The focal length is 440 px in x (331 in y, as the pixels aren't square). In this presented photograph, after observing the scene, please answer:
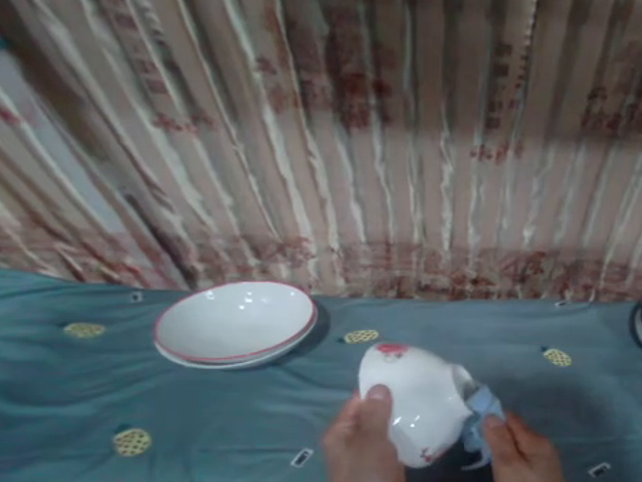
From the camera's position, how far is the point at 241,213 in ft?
3.92

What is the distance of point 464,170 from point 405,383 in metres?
0.77

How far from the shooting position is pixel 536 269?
103.6cm

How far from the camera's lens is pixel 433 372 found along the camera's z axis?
0.33m

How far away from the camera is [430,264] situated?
3.750 ft

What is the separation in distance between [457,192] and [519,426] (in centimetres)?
81.5

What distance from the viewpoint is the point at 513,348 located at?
0.48 m

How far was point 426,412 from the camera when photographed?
31.2 cm

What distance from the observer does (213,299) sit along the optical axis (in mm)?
541

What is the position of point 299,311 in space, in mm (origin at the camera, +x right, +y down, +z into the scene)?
(-27, 106, 550)

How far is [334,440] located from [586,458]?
251 millimetres

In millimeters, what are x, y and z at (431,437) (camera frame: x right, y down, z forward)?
(73, 196, 306)

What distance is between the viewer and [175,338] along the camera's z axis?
51.8cm

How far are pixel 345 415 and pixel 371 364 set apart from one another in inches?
2.36

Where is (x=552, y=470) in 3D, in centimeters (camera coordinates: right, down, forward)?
(15.1, 21.0, 24.5)

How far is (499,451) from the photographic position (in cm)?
26.8
